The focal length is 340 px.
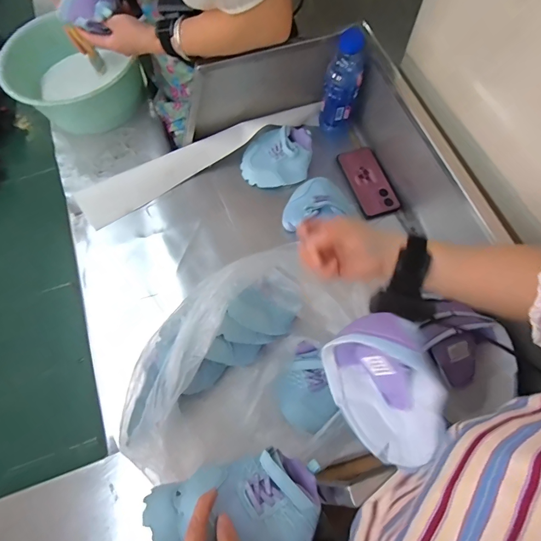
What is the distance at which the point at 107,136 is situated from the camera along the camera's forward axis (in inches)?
32.01

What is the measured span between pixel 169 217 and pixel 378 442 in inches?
21.96

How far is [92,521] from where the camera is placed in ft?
1.702

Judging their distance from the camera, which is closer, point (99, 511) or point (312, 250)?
point (312, 250)

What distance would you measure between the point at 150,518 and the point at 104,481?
24.2cm

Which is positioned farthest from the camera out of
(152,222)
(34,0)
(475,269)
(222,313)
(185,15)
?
(34,0)

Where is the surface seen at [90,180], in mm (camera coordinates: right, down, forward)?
(-401, -200, 764)

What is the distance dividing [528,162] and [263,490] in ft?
1.771

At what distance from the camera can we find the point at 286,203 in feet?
2.344

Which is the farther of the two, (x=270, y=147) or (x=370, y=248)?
(x=270, y=147)

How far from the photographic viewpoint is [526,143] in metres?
0.460

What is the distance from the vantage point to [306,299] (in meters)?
0.530

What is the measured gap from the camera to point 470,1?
45.6 cm

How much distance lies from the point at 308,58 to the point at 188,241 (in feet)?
1.438

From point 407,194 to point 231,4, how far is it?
0.446 meters

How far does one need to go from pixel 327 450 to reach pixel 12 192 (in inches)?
32.60

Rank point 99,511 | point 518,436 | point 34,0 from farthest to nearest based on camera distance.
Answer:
point 34,0
point 99,511
point 518,436

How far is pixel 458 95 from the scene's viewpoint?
0.529 metres

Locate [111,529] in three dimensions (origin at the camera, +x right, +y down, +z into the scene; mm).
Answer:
(-237, 388, 514)

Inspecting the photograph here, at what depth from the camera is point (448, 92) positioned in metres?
0.547

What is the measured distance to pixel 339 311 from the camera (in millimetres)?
516

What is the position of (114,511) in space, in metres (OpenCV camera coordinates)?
(-0.237, 0.367, 0.523)
